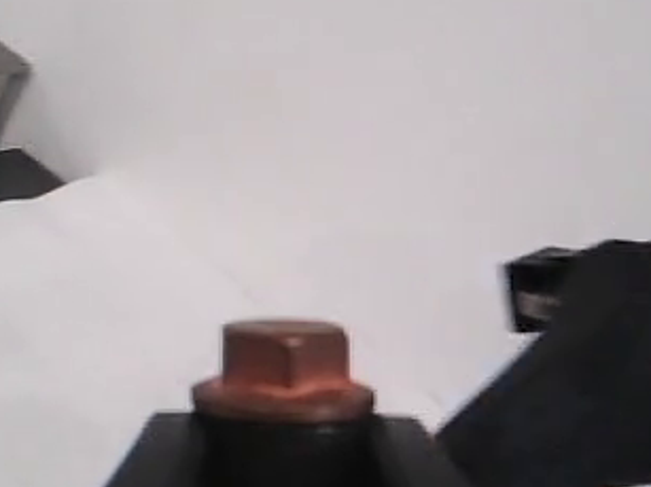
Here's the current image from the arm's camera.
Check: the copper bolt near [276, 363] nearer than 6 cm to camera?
No
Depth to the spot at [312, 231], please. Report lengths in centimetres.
78.6 cm
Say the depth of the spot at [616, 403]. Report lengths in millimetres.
215 mm
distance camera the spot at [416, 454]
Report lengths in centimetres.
10.5 cm
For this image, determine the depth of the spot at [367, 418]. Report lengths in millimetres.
110 mm
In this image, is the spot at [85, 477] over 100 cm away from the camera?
No
